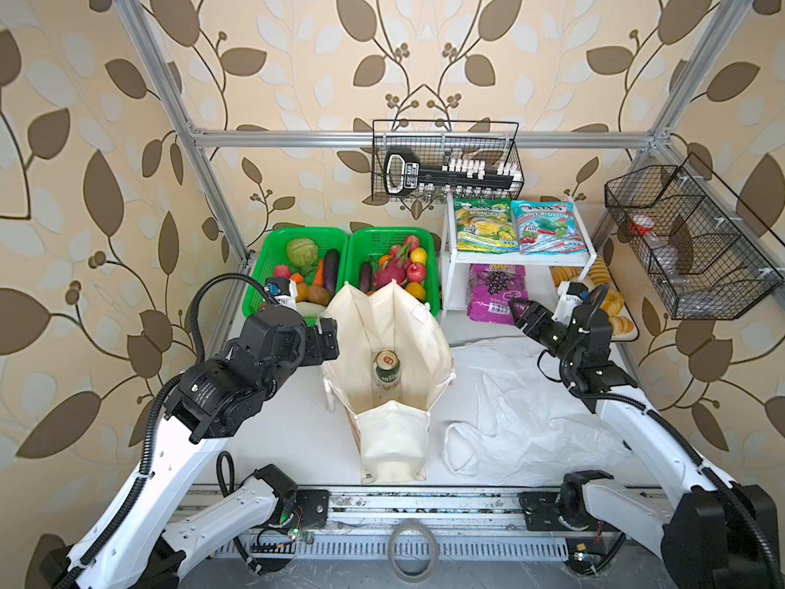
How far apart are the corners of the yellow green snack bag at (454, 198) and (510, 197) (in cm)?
13.1
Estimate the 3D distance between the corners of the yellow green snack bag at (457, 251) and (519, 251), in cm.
13.0
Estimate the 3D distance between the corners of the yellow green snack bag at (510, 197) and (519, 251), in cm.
15.5
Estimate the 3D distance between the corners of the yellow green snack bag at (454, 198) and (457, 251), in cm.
15.9
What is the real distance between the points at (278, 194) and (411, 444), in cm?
80.7
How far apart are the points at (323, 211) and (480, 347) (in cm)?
62.5
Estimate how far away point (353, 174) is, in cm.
102.8
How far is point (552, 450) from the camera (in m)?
0.82
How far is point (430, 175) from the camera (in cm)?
85.4
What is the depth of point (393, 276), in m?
1.06
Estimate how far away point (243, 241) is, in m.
1.22
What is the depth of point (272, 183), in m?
1.05
